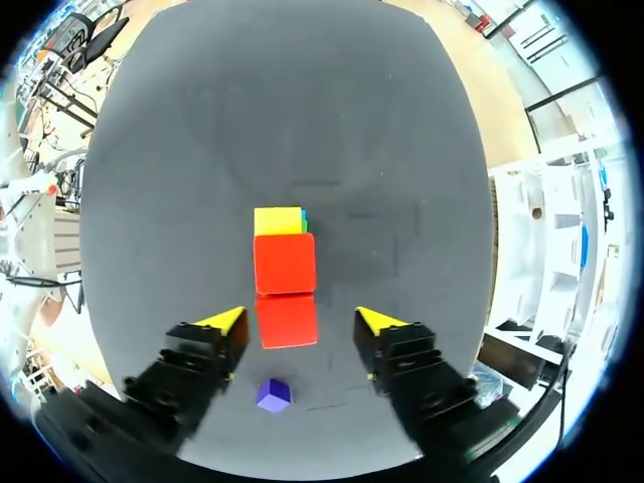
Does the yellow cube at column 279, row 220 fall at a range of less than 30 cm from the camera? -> yes
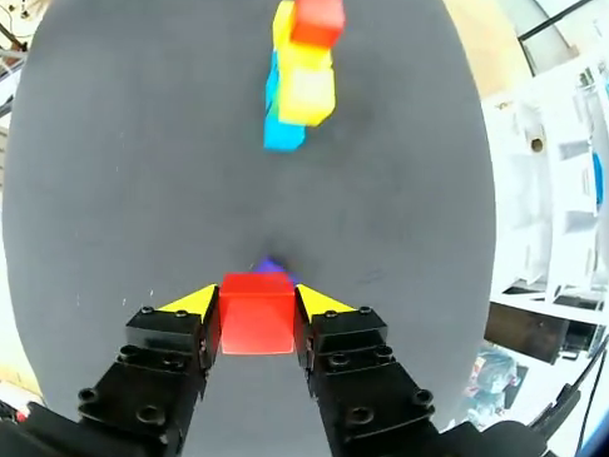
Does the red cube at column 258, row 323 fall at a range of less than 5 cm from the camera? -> no
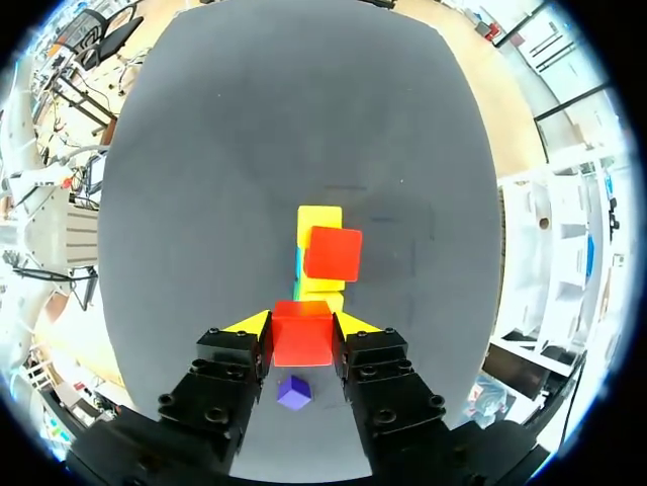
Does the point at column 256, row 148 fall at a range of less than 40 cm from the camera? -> yes
